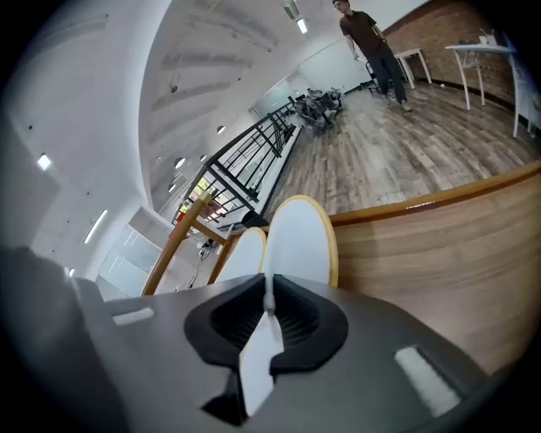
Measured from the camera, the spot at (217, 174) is 1.51 m away.
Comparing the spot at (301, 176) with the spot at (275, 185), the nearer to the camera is the spot at (301, 176).
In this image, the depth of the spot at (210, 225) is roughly 1.84 m.
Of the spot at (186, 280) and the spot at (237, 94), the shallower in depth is the spot at (186, 280).
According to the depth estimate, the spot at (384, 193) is 0.76 m from the camera.
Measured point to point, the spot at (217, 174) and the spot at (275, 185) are 0.97 m apart.
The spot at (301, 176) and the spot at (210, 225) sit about 1.53 m from each other.
